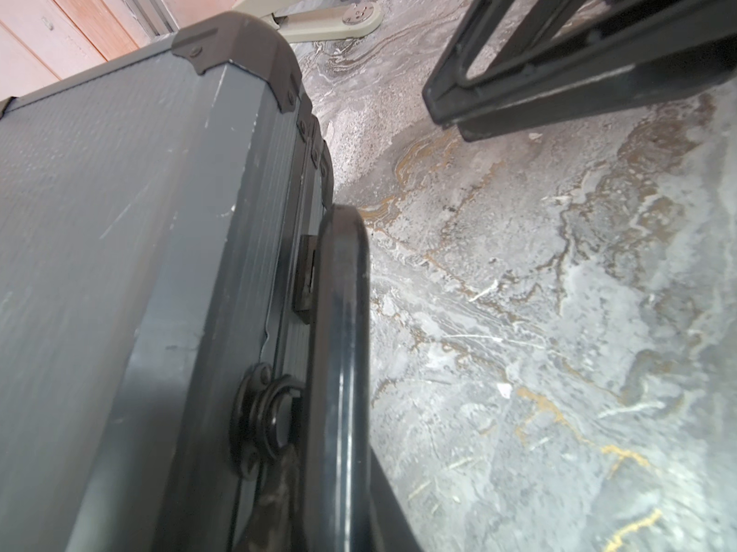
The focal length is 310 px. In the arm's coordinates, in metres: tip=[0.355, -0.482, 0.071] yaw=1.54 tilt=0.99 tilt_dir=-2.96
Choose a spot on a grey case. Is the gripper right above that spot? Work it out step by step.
Grey case: at (95, 244)
Where the gripper would land: (363, 457)
Error right in the image ≈ -0.058 m
Error up in the image ≈ 0.053 m
Image right, in the arm's axes = (cos(yaw), sin(yaw)) = (cos(1.54), sin(1.54)) = (0.031, 1.000)
Image up, in the arm's axes = (-sin(yaw), cos(yaw)) = (-1.000, 0.031)
Move = error right * image right + error up * image up = -0.058 * (0.031, 1.000) + 0.053 * (-1.000, 0.031) = (-0.055, -0.056) m
New position = tip + move = (0.355, -0.482) + (-0.055, -0.056) = (0.300, -0.538) m
Length of the move = sqrt((-0.055)^2 + (-0.056)^2) = 0.078 m
Lined up (within 0.02 m)? 0.078 >= 0.02, so no
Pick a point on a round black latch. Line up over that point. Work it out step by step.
Round black latch: at (267, 399)
Where the gripper would land: (363, 457)
Error right in the image ≈ -0.010 m
Error up in the image ≈ 0.013 m
Image right, in the arm's axes = (cos(yaw), sin(yaw)) = (cos(1.54), sin(1.54)) = (0.031, 1.000)
Image up, in the arm's axes = (-sin(yaw), cos(yaw)) = (-1.000, 0.031)
Move = error right * image right + error up * image up = -0.010 * (0.031, 1.000) + 0.013 * (-1.000, 0.031) = (-0.013, -0.010) m
New position = tip + move = (0.355, -0.482) + (-0.013, -0.010) = (0.342, -0.492) m
Length of the move = sqrt((-0.013)^2 + (-0.010)^2) = 0.016 m
Lined up before the move (within 0.02 m)? 0.016 < 0.02, so yes
